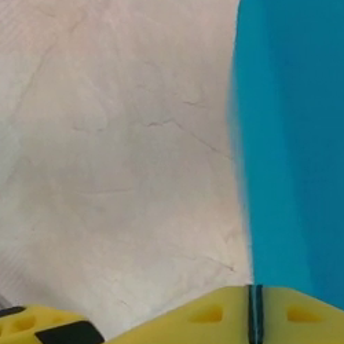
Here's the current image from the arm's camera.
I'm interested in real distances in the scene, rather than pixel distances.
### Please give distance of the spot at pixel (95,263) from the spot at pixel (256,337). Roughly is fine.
41 centimetres

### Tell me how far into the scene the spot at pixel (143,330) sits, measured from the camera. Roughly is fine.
8 centimetres

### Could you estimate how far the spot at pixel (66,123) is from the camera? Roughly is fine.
48 centimetres

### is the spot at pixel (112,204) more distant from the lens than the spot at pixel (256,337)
Yes

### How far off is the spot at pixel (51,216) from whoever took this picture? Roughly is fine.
53 centimetres

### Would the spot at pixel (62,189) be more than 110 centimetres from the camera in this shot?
No

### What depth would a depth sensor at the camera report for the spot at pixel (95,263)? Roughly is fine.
47 centimetres

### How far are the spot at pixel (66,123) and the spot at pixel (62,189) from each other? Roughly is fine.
6 centimetres

